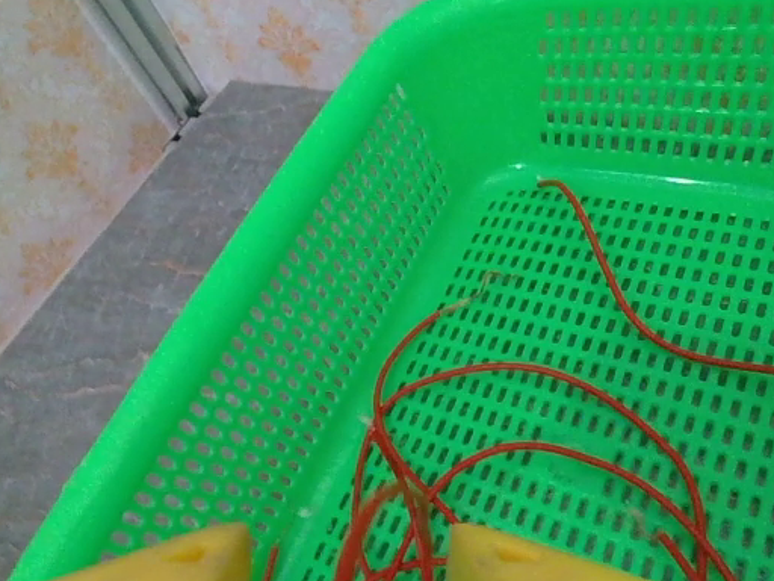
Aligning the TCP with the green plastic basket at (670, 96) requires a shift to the right.
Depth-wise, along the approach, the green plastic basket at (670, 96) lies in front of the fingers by 21.8 cm.
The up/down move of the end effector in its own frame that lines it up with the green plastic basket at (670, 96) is 5.1 cm up.
